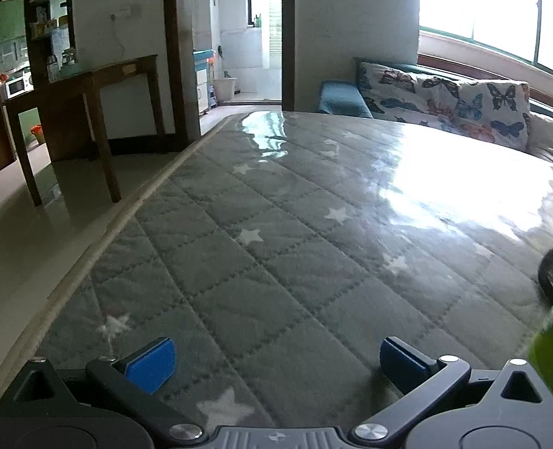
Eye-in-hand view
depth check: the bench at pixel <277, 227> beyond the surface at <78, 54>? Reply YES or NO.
NO
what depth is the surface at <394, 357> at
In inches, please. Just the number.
4.7
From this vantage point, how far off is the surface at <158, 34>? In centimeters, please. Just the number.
173.2
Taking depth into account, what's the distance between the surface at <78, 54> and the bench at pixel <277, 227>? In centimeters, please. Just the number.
253.4
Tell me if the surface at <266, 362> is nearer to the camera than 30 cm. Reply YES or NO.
YES
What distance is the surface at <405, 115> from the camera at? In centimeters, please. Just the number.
150.4
